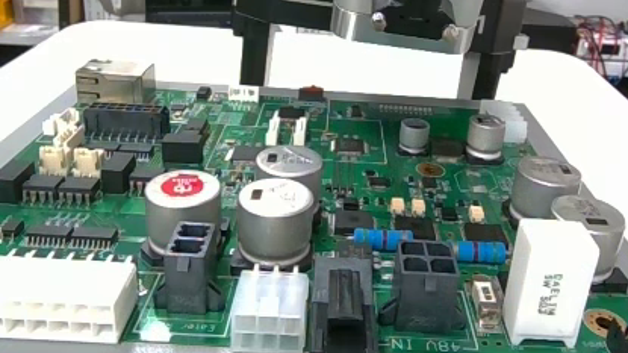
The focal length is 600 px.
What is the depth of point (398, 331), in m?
0.129
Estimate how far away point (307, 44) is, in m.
0.805
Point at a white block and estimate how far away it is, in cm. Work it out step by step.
Location: (551, 274)
Endpoints: (538, 338), (562, 221)
Apparent span = √((562 - 538)² + (338 - 221)²) = 119 px
True span ≈ 2.5 cm
Depth = focal length · true span / apparent span = 600 · 2.5 / 119 = 12.6 cm
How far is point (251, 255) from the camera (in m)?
0.146
